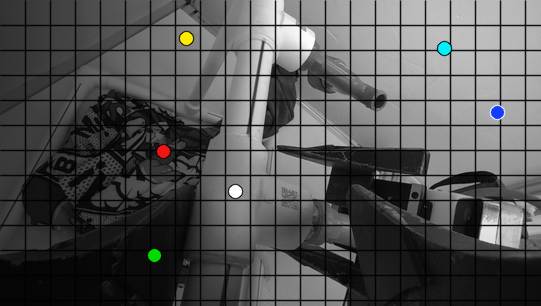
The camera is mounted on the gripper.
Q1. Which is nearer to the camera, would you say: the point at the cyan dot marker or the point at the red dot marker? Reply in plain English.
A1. The point at the red dot marker, I think.

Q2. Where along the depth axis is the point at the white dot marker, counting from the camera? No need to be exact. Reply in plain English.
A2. About 0.13 m.

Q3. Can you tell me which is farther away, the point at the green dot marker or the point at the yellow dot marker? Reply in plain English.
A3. The point at the yellow dot marker, by depth.

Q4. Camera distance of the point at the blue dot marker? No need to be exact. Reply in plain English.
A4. 0.63 m.

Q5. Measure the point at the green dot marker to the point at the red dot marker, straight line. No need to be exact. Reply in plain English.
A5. 0.40 m

